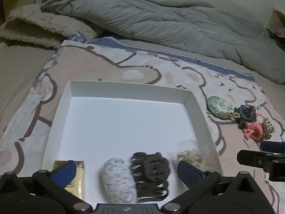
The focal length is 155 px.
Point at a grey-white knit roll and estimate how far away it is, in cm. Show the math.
Location: (118, 181)
Endpoints: (103, 187), (133, 177)
Size in the image = sqrt((133 - 103)**2 + (187 - 177)**2) = 32 px
Actual size ~ 4.9 cm
Depth = focal length * actual size / size in the image = 155 * 4.9 / 32 = 23.7 cm
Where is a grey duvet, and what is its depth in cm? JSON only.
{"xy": [168, 16], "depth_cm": 63.6}
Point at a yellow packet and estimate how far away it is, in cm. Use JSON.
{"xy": [79, 179], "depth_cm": 22.9}
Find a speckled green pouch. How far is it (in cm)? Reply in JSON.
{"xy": [219, 109], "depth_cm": 38.5}
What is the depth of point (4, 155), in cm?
22.5
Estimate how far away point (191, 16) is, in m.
0.714
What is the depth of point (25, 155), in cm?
24.7
